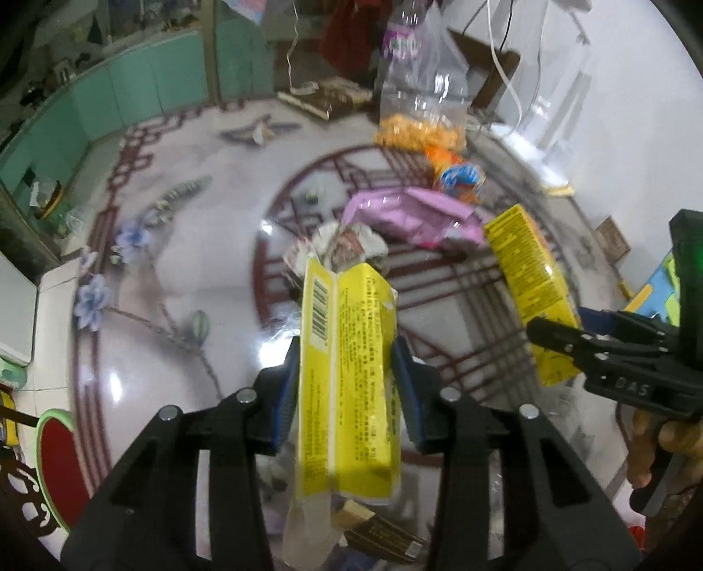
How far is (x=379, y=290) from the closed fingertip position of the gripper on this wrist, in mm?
31

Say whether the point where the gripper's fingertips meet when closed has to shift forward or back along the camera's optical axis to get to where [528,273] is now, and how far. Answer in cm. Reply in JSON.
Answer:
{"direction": "forward", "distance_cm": 2.9}

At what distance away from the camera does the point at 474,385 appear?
8.48 inches

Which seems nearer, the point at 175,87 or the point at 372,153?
the point at 372,153

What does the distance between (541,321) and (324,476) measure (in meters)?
0.16

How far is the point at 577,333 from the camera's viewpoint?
116 mm

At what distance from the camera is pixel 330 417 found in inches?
4.08

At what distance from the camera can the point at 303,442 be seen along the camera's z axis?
87 millimetres

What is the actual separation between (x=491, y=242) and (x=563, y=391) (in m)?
0.22

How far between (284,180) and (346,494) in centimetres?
31.3

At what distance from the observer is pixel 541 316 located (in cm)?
14.9

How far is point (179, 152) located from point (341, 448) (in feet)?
1.38

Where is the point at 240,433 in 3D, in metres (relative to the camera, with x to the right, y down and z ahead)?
(-0.030, 0.043, 0.060)

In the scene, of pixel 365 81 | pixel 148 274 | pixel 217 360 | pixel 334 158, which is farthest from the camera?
pixel 365 81

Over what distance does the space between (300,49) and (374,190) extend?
784 millimetres

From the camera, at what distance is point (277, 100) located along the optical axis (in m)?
0.42

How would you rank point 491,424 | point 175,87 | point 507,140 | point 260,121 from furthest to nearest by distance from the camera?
point 175,87, point 507,140, point 260,121, point 491,424

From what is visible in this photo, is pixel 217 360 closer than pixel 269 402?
No

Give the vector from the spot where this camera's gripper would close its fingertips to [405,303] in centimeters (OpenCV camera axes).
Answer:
(5.2, -0.9, 11.7)

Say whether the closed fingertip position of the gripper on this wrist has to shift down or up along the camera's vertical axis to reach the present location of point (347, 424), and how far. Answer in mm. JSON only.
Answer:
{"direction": "down", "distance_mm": 27}

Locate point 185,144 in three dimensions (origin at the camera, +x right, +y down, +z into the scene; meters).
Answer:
(-0.253, -0.202, 0.325)

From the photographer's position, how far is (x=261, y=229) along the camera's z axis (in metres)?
0.27

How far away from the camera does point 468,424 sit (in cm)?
6.3

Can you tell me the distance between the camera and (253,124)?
366 millimetres

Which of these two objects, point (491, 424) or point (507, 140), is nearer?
point (491, 424)

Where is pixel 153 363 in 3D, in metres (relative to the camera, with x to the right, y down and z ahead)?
(-0.171, 0.077, 0.180)

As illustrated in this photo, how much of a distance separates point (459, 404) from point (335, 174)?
307 millimetres
